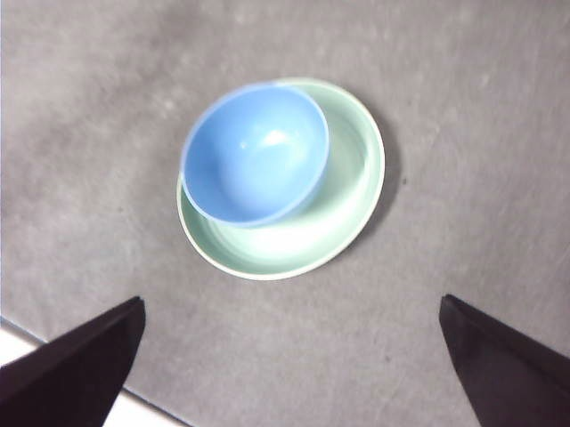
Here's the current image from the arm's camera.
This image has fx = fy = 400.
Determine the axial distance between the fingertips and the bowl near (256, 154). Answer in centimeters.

29.6

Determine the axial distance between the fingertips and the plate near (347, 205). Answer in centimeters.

23.2

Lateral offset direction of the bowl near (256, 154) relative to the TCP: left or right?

left

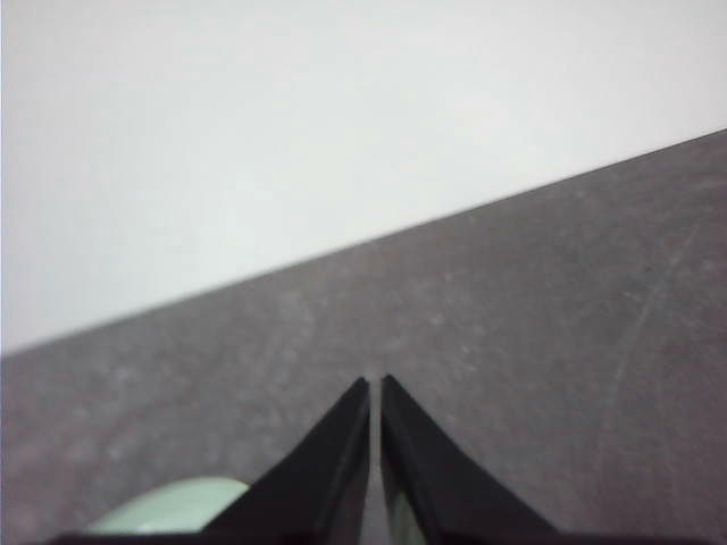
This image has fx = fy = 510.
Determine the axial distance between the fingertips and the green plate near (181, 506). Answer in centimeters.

16.9

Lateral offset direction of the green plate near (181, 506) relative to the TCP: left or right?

left

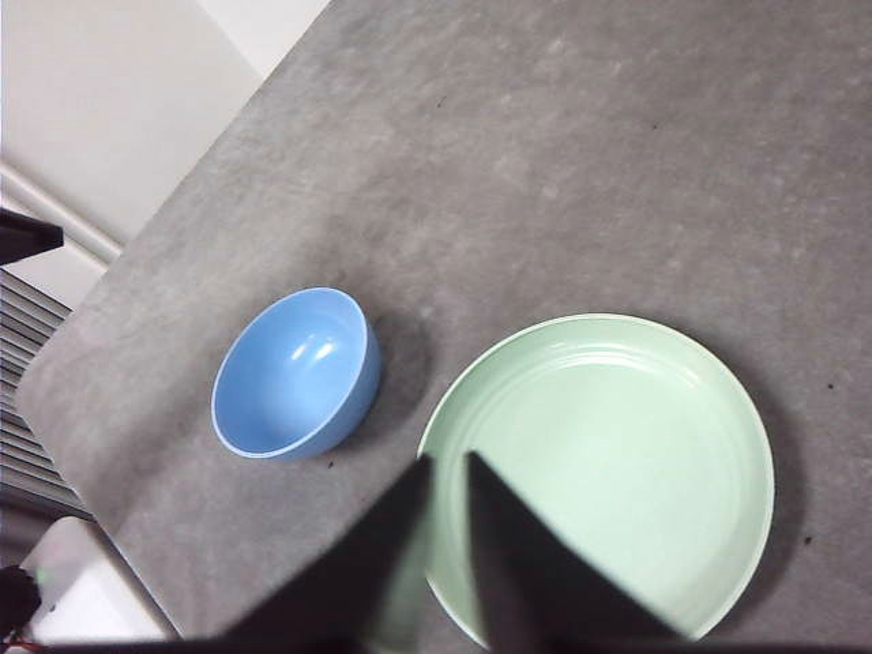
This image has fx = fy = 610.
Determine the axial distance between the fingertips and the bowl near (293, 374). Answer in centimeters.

34.6

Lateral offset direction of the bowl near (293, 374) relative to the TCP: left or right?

left

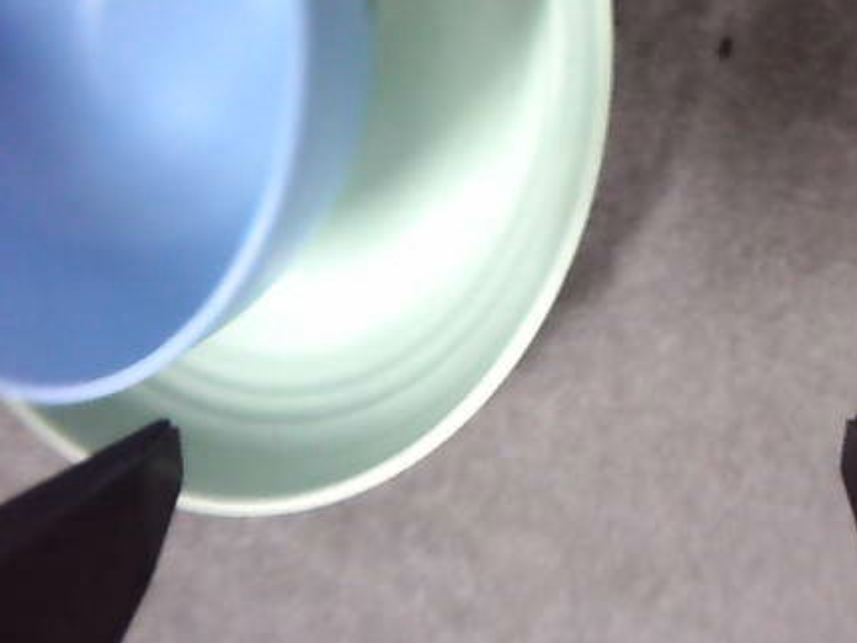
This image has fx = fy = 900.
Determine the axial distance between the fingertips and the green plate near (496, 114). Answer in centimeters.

8.6

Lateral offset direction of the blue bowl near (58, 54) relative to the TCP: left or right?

left

